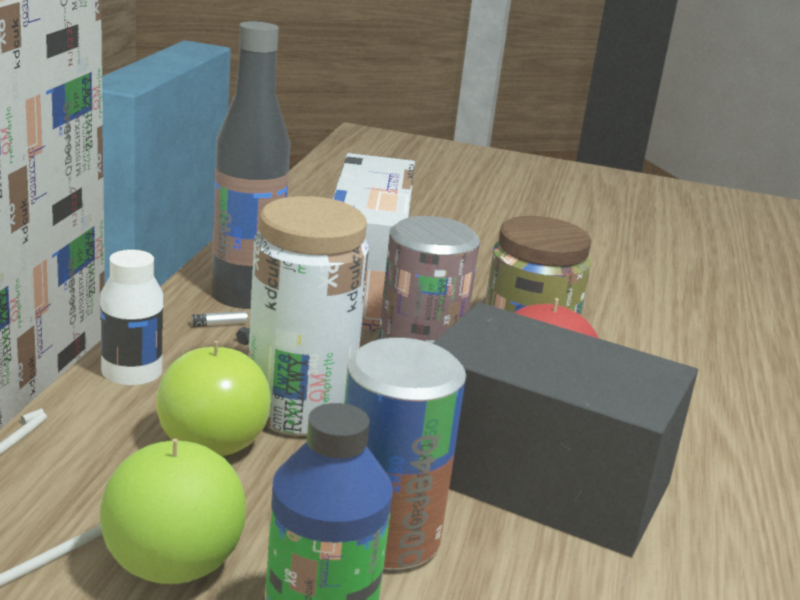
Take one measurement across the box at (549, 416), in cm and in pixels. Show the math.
Actual size ≈ 12.9 cm
Edges: (520, 515), (575, 331)
Size in pixels = √((575 - 520)² + (515 - 331)²) = 192 px
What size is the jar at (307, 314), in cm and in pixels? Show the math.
Actual size ≈ 16.2 cm
Edges: (300, 435), (314, 197)
Size in pixels = √((314 - 300)² + (435 - 197)²) = 238 px
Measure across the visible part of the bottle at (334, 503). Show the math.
Actual size ≈ 5.9 cm
Edges: (271, 499), (390, 507)
Size in pixels = √((390 - 271)² + (507 - 499)²) = 119 px
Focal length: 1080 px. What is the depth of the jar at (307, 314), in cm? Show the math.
Depth = focal length · actual size / size in pixels = 1080 · 16.2 / 238 = 73.5 cm
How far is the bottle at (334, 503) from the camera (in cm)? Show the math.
Depth = focal length · actual size / size in pixels = 1080 · 5.9 / 119 = 53.5 cm
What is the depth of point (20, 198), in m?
1.364
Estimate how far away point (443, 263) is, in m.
0.762
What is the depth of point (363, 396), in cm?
58.3
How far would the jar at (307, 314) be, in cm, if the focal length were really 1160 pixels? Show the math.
Depth = focal length · actual size / size in pixels = 1160 · 16.2 / 238 = 79.0 cm
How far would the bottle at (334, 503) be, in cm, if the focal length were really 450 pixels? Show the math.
Depth = focal length · actual size / size in pixels = 450 · 5.9 / 119 = 22.3 cm
